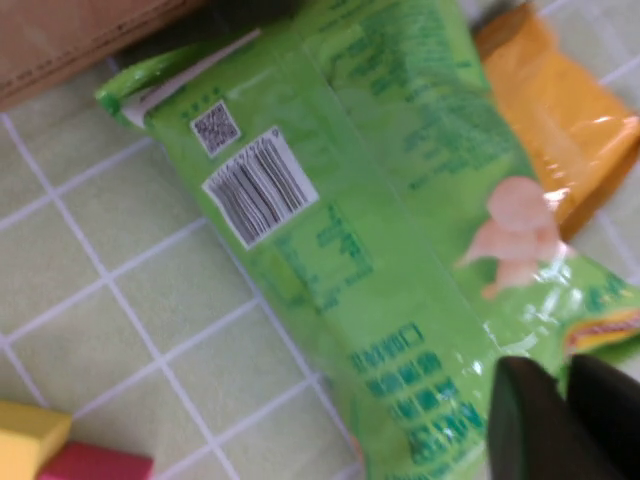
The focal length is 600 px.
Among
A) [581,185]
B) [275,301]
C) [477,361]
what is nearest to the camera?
[477,361]

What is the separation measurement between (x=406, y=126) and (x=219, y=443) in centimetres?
14.9

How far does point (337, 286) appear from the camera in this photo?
19.3cm

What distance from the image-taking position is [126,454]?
0.243m

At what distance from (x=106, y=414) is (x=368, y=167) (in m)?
0.148

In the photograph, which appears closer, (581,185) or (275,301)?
(275,301)

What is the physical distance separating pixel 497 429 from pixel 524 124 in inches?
6.48

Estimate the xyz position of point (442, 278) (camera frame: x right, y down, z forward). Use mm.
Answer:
(39, 9, 187)

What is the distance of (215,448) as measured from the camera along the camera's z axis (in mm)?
248

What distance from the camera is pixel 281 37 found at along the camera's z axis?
0.653 ft

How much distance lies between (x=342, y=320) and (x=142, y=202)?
0.346ft

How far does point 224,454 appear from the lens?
0.815ft

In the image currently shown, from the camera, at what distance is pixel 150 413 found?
0.247 meters

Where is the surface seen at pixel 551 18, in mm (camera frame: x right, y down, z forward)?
(103, -101, 267)

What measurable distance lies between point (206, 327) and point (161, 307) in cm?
2.0

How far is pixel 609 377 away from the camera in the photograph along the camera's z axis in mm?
100

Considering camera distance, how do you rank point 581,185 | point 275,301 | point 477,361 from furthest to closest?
point 581,185 → point 275,301 → point 477,361

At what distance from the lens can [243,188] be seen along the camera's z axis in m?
0.199

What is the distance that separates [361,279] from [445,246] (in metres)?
0.028

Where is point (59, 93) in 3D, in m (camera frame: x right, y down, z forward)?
(-0.105, -0.064, 0.248)

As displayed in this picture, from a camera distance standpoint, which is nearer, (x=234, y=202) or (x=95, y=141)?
(x=234, y=202)

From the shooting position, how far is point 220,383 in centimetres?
24.9

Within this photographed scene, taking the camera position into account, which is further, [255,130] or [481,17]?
[481,17]
